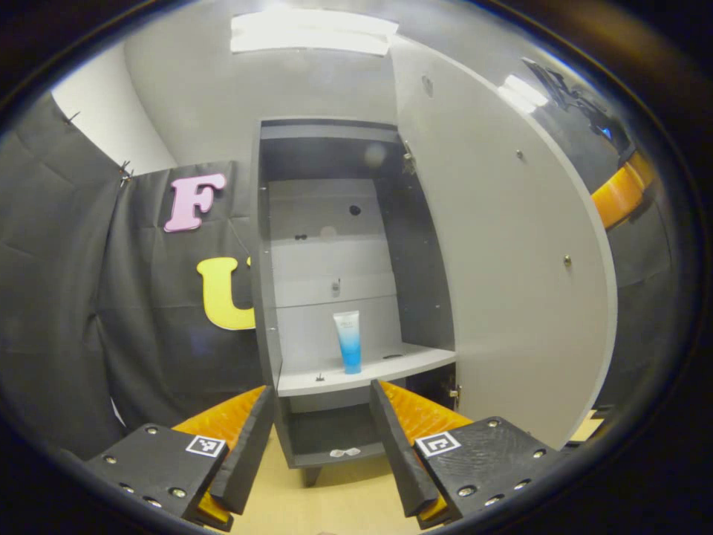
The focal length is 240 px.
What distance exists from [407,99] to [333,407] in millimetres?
1003

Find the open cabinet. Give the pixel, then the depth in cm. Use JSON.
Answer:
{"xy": [359, 245], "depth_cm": 75.4}

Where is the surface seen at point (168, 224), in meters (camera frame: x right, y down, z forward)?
(-0.832, -0.229, 0.809)

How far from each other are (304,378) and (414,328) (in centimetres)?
34.5

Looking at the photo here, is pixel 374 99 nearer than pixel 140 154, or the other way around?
pixel 140 154

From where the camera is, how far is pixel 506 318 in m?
0.305

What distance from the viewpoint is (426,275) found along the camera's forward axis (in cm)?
55.2

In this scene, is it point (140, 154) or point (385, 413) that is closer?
point (385, 413)

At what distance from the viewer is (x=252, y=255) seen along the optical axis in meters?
0.359

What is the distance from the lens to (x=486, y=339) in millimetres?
346

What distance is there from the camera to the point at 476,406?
33.4cm

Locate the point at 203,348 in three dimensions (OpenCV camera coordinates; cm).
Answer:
(-59.4, 36.9, 75.0)

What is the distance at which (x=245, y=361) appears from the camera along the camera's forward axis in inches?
31.67

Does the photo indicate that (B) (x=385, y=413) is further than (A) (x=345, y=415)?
No

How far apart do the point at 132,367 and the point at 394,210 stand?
4.138 feet

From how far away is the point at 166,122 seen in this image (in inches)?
51.54

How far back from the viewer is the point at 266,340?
0.329 m

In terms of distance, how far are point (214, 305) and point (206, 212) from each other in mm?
485
